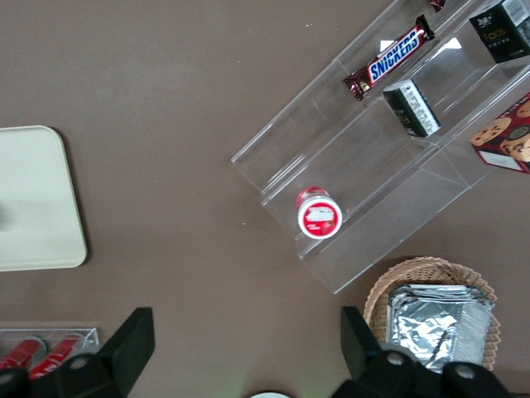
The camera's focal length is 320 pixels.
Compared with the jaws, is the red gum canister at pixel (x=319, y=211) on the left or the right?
Right.
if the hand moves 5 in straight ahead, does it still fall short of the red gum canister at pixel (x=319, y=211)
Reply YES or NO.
YES.
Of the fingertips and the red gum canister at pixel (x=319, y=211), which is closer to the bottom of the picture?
The fingertips.
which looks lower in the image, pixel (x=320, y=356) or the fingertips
Pixel (x=320, y=356).
